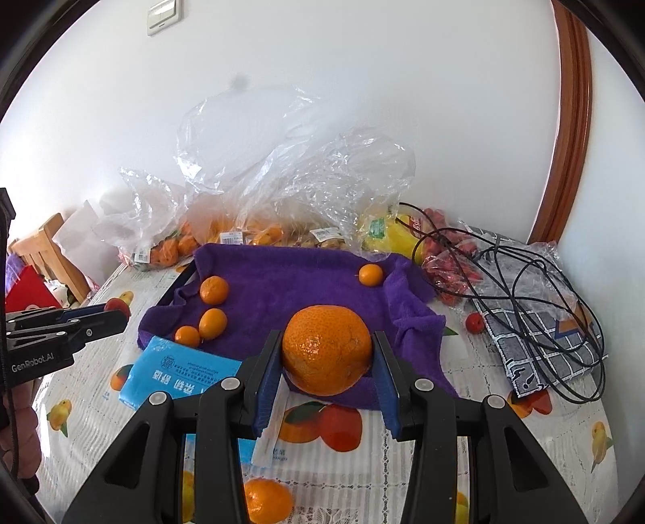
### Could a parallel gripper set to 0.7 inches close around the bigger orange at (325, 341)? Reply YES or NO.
NO

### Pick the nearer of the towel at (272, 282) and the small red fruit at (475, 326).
It's the small red fruit.

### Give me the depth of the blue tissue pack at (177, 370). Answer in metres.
Maybe 0.184 metres.

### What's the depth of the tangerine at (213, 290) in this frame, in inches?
12.3 inches, roughly.

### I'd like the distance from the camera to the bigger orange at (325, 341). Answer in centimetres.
About 9.9 centimetres from the camera.

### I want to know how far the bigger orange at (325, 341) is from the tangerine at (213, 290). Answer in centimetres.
Around 26.4 centimetres.

